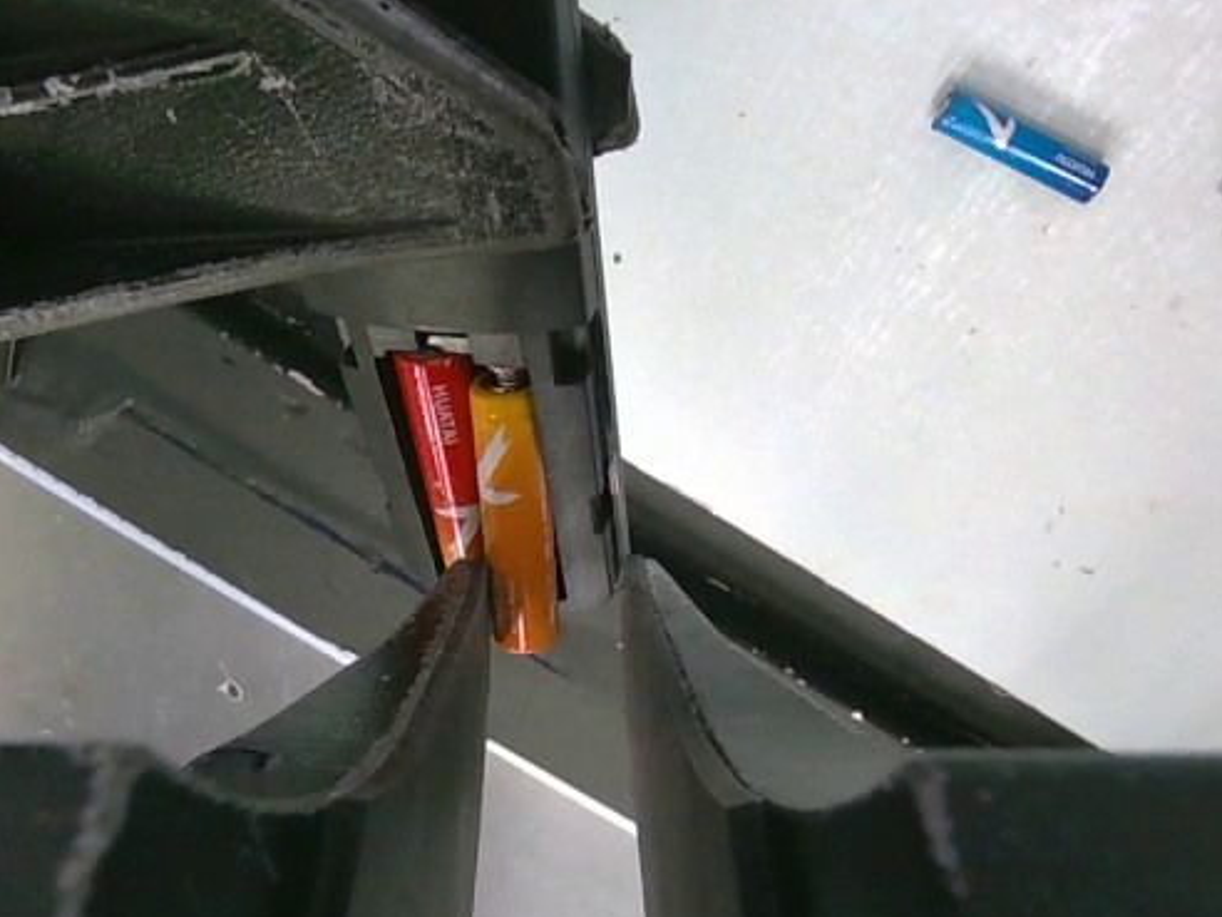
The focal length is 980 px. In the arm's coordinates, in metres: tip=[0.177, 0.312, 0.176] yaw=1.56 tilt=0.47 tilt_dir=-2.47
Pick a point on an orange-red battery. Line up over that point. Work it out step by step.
Orange-red battery: at (517, 528)
Where the gripper would land: (557, 571)
Offset right in the image ≈ -0.003 m
Offset up in the image ≈ 0.013 m
Image right, in the arm's axes = (cos(yaw), sin(yaw)) = (cos(1.56), sin(1.56)) = (0.011, 1.000)
Image up, in the arm's axes = (-sin(yaw), cos(yaw)) = (-1.000, 0.011)
Move = offset right · image right + offset up · image up = -0.003 · (0.011, 1.000) + 0.013 · (-1.000, 0.011) = (-0.013, -0.003) m
New position = tip + move = (0.177, 0.312) + (-0.013, -0.003) = (0.164, 0.309) m
Length of the move = √((-0.013)² + (-0.003)²) = 0.013 m
Lined up to begin with (within 0.02 m)? 0.013 < 0.02, so yes
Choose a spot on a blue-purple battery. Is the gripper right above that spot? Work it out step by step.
Blue-purple battery: at (982, 125)
Where the gripper would land: (557, 571)
Offset right in the image ≈ 0.061 m
Offset up in the image ≈ 0.041 m
Image right, in the arm's axes = (cos(yaw), sin(yaw)) = (cos(1.56), sin(1.56)) = (0.011, 1.000)
Image up, in the arm's axes = (-sin(yaw), cos(yaw)) = (-1.000, 0.011)
Move = offset right · image right + offset up · image up = 0.061 · (0.011, 1.000) + 0.041 · (-1.000, 0.011) = (-0.040, 0.061) m
New position = tip + move = (0.177, 0.312) + (-0.040, 0.061) = (0.137, 0.373) m
Length of the move = √((-0.040)² + 0.061²) = 0.073 m
Lined up (within 0.02 m)? 0.073 ≥ 0.02, so no
